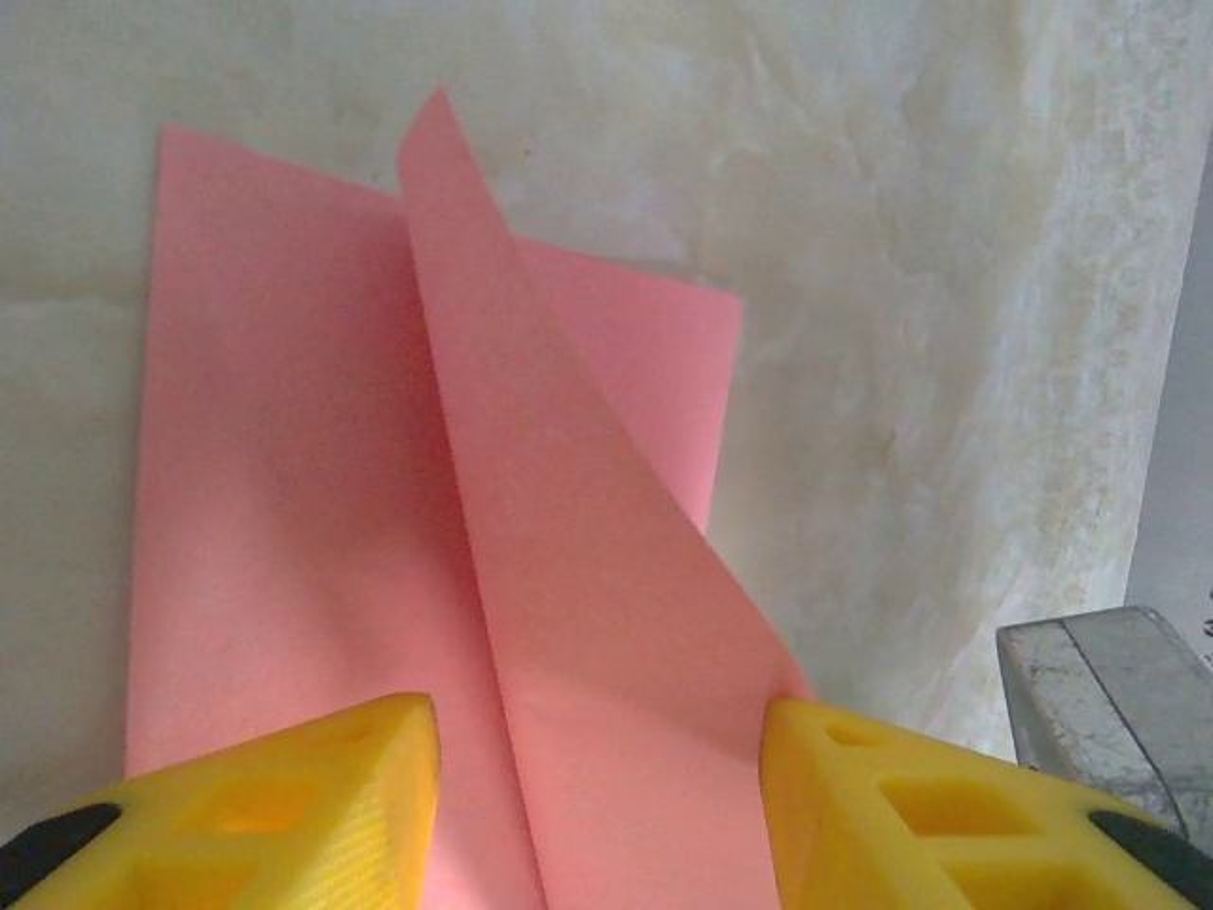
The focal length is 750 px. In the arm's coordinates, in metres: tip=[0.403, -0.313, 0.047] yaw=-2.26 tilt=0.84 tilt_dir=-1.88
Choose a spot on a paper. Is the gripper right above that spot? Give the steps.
Paper: at (368, 522)
Spot straight below the gripper: (570, 718)
Gap right in the picture: about -0.015 m
Gap up in the picture: about 0.025 m
Picture right, in the arm's axes = (cos(yaw), sin(yaw)) = (cos(-2.26), sin(-2.26)) = (-0.636, -0.772)
Picture up, in the arm's axes = (-sin(yaw), cos(yaw)) = (0.772, -0.636)
Move = gap right * picture right + gap up * picture up = -0.015 * (-0.636, -0.772) + 0.025 * (0.772, -0.636) = (0.029, -0.004) m
Goal = tip + move = (0.403, -0.313) + (0.029, -0.004) = (0.432, -0.317) m
Length of the move = sqrt(0.029^2 + (-0.004)^2) = 0.029 m
Lined up (within 0.02 m)? 0.029 >= 0.02, so no
